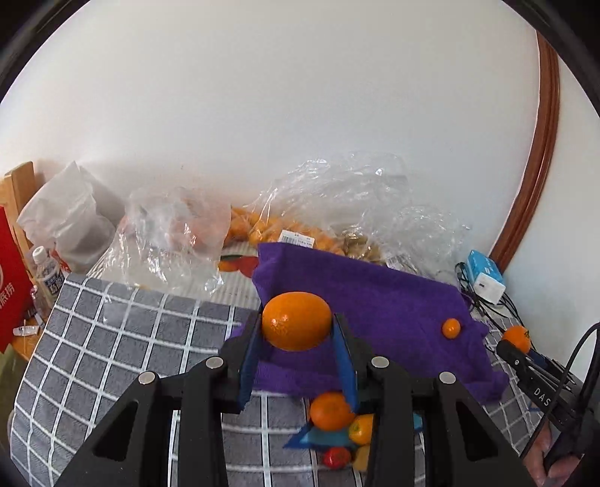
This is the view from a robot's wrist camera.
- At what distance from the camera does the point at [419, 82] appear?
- 0.301 metres
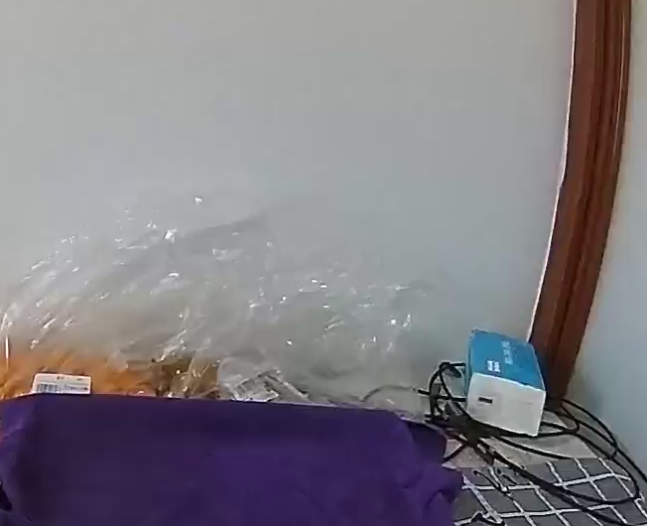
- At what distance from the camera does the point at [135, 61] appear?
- 0.560 metres
